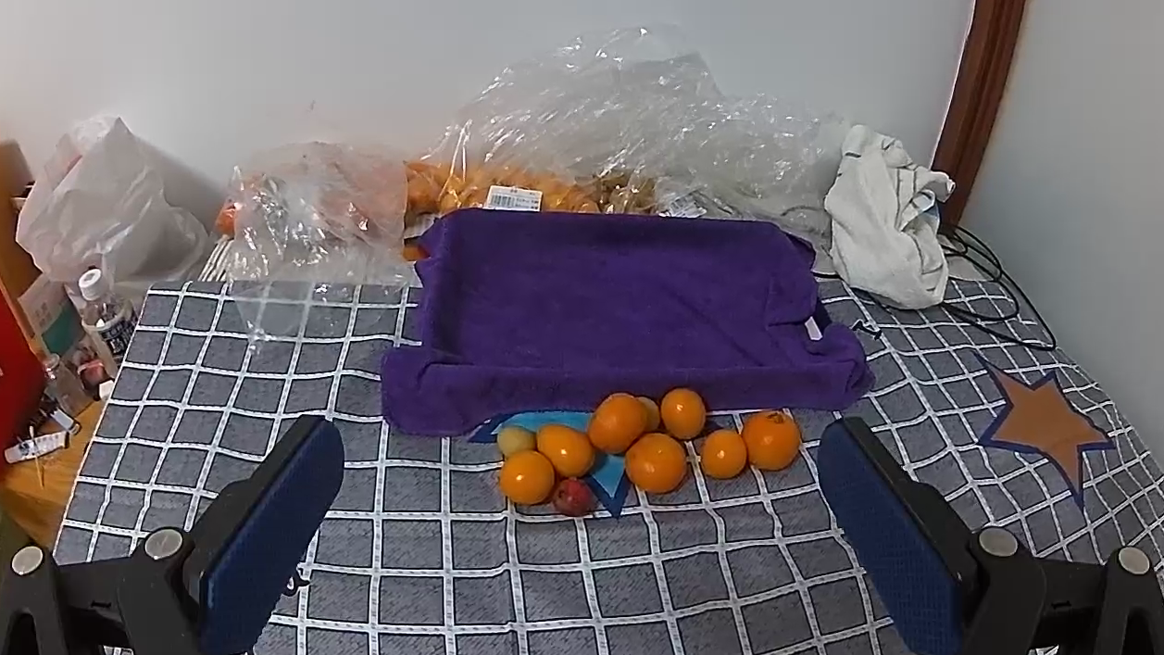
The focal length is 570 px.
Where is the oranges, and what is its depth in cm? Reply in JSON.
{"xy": [655, 460], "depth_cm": 34.2}
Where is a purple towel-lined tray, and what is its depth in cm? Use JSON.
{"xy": [611, 301], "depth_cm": 50.2}
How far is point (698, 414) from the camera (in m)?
0.377
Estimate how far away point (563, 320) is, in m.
0.475
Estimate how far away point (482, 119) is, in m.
0.591
